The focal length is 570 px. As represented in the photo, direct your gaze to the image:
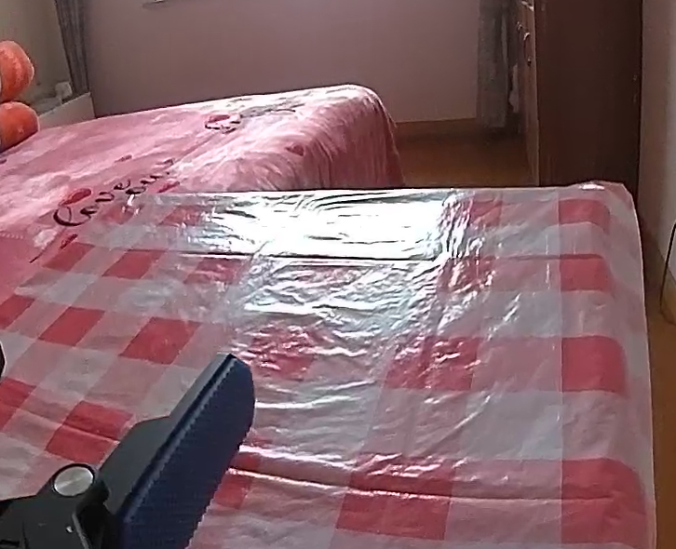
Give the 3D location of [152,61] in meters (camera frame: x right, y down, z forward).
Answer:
(-1.067, -1.100, 2.882)

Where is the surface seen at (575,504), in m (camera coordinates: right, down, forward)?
(0.113, 0.122, 0.259)

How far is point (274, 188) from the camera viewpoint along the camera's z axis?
108.4 cm

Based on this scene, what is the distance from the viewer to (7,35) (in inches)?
100.95

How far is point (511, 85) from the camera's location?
2.408 meters

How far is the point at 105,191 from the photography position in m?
1.166

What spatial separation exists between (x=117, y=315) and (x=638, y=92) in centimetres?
148.7

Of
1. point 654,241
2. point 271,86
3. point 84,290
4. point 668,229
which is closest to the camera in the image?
point 84,290

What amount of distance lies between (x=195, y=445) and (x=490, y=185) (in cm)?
208.3

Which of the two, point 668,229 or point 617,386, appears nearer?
point 617,386

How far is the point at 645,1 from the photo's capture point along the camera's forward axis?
1.229 meters

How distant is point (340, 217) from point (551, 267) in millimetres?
235

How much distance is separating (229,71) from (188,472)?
296.7 cm

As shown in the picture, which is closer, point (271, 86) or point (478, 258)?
point (478, 258)

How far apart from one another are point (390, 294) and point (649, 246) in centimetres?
128.9

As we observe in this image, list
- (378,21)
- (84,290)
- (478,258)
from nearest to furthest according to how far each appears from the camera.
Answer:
(478,258)
(84,290)
(378,21)

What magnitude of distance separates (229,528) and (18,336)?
33.7 cm

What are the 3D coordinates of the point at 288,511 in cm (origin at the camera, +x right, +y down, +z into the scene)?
(-3.3, 12.9, 29.7)

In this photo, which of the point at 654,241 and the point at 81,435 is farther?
the point at 654,241

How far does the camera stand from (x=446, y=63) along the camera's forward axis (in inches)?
99.55

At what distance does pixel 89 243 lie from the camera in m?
0.655

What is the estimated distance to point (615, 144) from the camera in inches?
59.11

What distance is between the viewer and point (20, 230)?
1.061 meters
